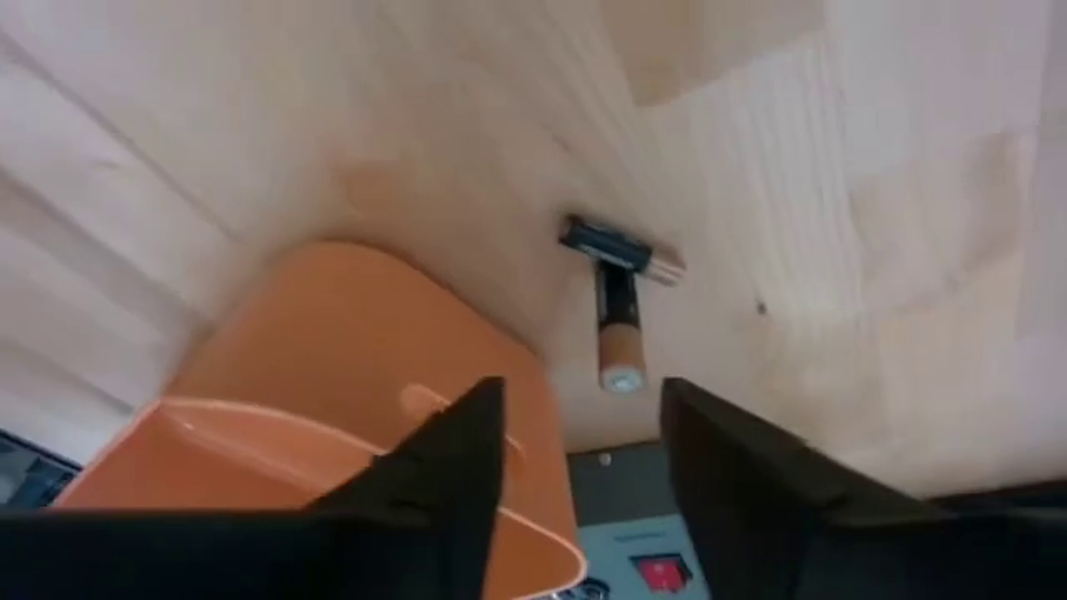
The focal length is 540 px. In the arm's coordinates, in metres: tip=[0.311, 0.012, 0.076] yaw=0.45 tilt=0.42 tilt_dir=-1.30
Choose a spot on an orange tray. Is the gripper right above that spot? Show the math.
Orange tray: pixel (334, 400)
Going straight down, the gripper lands at: (591, 188)
Error right in the picture ~ -0.066 m
Error up in the picture ~ -0.031 m
Picture right, in the arm's axes = (cos(yaw), sin(yaw)) = (cos(0.45), sin(0.45)) = (0.900, 0.435)
Picture up, in the arm's axes = (-sin(yaw), cos(yaw)) = (-0.435, 0.900)
Move = error right * picture right + error up * picture up = -0.066 * (0.900, 0.435) + (-0.031) * (-0.435, 0.900) = (-0.046, -0.057) m
Target = tip + move = (0.311, 0.012) + (-0.046, -0.057) = (0.265, -0.045) m
Length of the move = sqrt((-0.046)**2 + (-0.057)**2) = 0.073 m
Lined up (within 0.02 m)? 0.073 >= 0.02, so no
